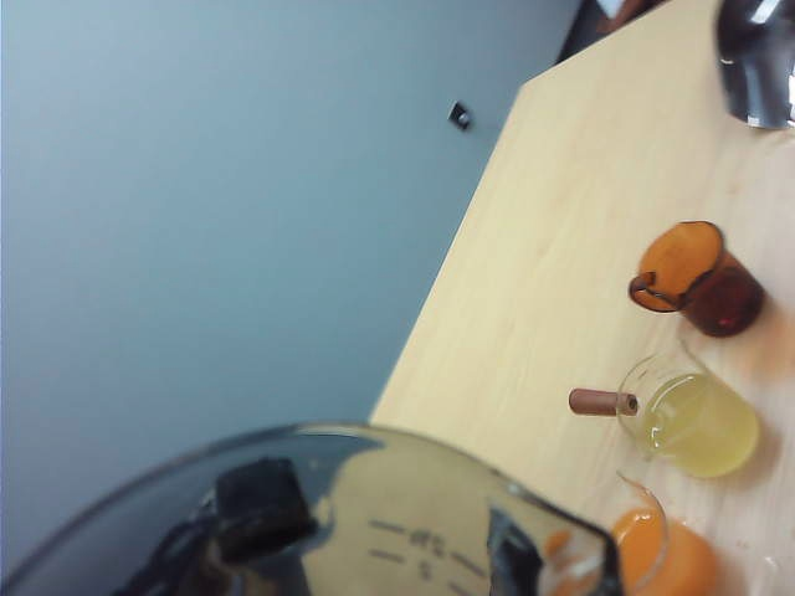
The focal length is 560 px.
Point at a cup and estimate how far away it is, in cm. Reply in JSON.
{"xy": [688, 273], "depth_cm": 37.9}
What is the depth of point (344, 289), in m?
1.809
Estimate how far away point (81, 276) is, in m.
1.414
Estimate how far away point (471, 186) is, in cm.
214.0
